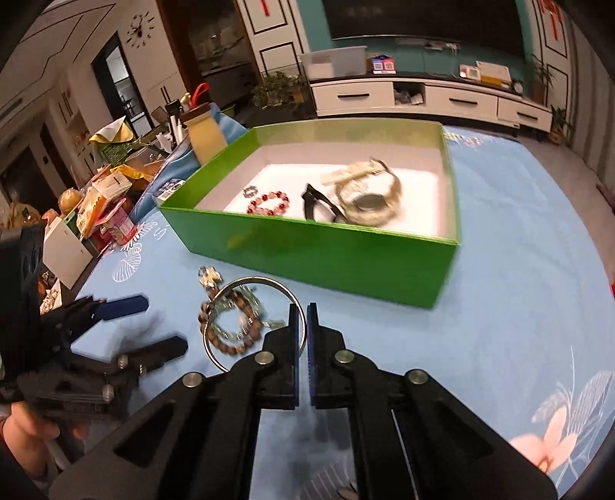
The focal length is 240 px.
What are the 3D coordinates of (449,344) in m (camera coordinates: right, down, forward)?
(0.104, 0.068, 0.136)

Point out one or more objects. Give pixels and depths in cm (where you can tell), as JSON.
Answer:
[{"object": "green box", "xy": [318, 246], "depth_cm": 15.6}, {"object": "small ring", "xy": [250, 190]}, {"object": "pale watch", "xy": [368, 190]}, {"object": "black band", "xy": [320, 204]}, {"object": "red bead bracelet", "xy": [269, 203]}]

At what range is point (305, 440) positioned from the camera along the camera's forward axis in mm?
116

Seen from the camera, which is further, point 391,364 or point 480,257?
point 480,257

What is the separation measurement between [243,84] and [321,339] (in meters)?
4.004

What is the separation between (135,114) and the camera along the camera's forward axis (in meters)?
3.037

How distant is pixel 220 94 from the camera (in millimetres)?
2556

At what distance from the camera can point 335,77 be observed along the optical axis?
1386mm

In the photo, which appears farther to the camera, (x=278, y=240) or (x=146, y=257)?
(x=146, y=257)

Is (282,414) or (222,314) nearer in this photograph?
(282,414)

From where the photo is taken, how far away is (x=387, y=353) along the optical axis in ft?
0.481

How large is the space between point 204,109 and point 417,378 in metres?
0.483

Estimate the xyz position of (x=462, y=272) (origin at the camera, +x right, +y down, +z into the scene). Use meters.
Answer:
(0.137, 0.020, 0.171)

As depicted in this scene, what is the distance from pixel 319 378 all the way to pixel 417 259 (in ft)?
0.294

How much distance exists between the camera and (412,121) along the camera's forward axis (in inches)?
9.15

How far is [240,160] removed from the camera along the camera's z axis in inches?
12.78

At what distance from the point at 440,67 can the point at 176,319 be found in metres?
2.226

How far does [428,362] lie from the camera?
13.4 centimetres
